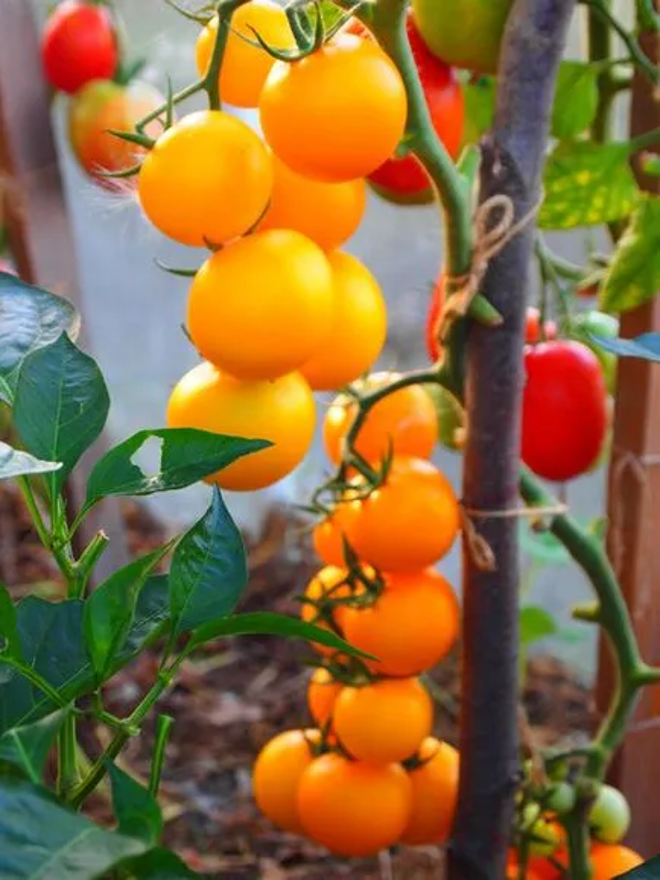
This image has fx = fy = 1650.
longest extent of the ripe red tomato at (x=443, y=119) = 43 mm
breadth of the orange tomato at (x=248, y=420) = 34 mm
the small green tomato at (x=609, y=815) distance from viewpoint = 521 mm
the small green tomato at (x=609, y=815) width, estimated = 18 mm
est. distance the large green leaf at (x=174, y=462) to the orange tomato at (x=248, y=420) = 58 mm
